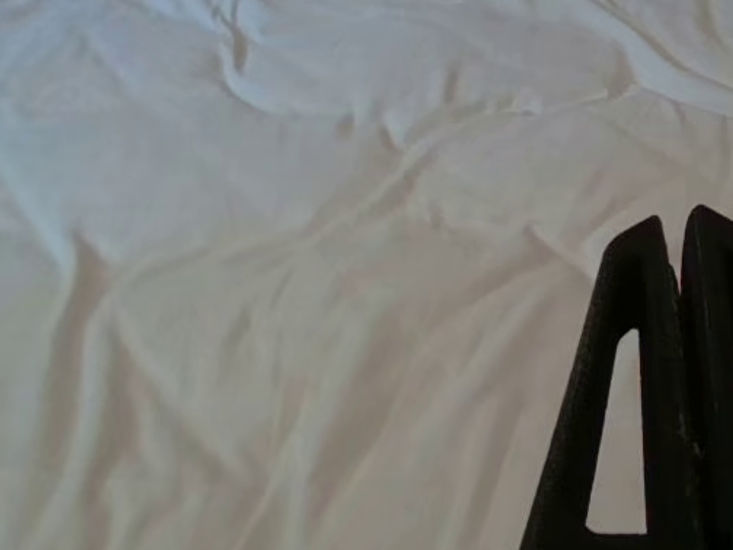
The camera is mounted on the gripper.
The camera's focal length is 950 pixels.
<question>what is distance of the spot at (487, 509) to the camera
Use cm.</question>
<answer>40.7</answer>
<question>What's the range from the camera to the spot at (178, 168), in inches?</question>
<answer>25.6</answer>
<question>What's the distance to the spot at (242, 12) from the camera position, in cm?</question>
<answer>80.6</answer>
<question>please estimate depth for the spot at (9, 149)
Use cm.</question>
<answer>69.8</answer>
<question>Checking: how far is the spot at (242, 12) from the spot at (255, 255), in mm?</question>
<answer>312</answer>
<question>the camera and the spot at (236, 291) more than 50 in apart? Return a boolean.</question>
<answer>false</answer>
